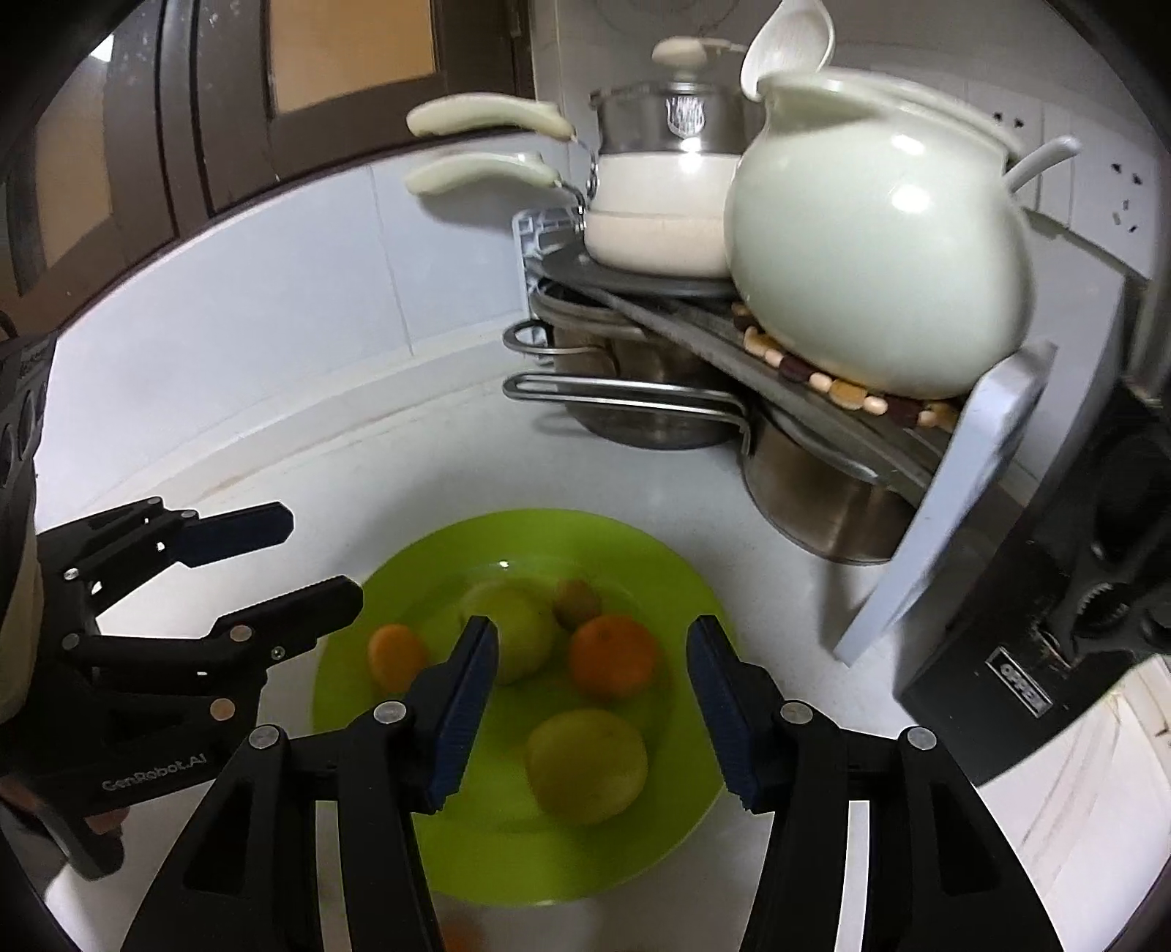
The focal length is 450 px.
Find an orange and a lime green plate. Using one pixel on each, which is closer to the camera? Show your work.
Orange: pixel (612, 649), depth: about 19.1 cm
Lime green plate: pixel (489, 847), depth: about 14.7 cm
Depths: 14.7 < 19.1
Closer to the camera: lime green plate
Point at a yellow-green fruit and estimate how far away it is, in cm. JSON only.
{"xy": [583, 758], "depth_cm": 14.5}
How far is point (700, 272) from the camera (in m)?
0.251
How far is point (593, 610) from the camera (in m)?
0.236
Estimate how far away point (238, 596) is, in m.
0.263
